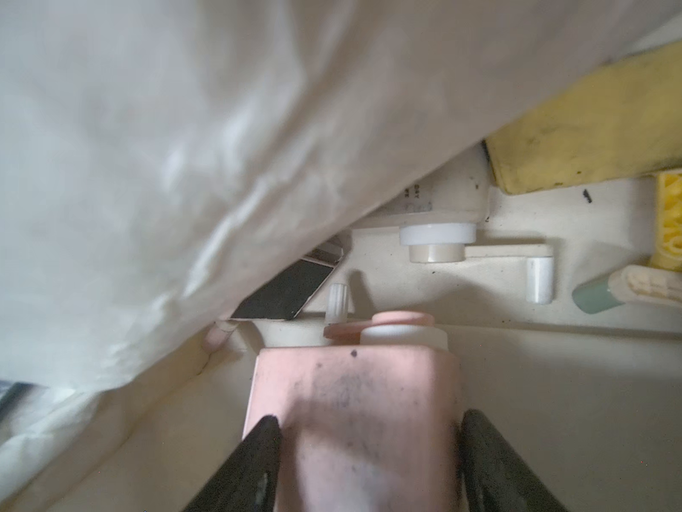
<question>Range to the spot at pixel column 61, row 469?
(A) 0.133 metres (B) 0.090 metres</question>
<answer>B</answer>
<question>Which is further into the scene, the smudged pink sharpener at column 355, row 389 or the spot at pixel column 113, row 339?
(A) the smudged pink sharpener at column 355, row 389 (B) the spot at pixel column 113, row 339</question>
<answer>A</answer>
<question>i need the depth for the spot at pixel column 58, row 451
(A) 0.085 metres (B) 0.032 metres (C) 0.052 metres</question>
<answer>A</answer>
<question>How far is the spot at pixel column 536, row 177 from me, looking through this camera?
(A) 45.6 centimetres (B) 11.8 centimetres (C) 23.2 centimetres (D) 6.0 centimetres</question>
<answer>B</answer>
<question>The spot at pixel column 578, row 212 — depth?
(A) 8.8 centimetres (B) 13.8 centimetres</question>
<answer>B</answer>
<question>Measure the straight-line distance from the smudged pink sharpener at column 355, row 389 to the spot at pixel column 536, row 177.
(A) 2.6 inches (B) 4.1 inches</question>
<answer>B</answer>
